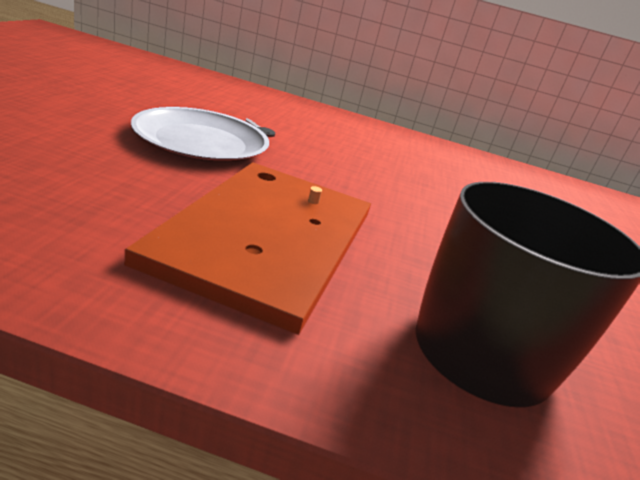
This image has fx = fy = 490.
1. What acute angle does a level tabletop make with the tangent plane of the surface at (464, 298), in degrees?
88 deg
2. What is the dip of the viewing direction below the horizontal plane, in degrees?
29 deg
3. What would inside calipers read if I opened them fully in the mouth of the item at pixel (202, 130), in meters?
0.122 meters
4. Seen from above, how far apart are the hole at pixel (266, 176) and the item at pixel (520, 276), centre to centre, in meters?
0.225 meters
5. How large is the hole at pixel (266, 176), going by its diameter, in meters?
0.016 meters
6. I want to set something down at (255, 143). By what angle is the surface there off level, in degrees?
28 deg
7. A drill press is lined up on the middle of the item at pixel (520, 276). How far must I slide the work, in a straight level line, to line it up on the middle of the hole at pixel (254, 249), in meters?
0.156 meters
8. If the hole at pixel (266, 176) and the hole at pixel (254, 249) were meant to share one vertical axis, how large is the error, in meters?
0.120 meters
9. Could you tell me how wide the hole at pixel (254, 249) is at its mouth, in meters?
0.012 meters
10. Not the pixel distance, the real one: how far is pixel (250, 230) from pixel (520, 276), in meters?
0.181 meters
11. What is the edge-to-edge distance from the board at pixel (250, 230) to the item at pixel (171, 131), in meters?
0.009 meters
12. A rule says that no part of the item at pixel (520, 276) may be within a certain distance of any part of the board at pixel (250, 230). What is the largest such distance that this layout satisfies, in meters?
0.060 meters
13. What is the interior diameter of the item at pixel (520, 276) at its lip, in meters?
0.094 meters
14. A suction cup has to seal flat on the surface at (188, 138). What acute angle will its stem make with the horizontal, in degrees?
90 deg
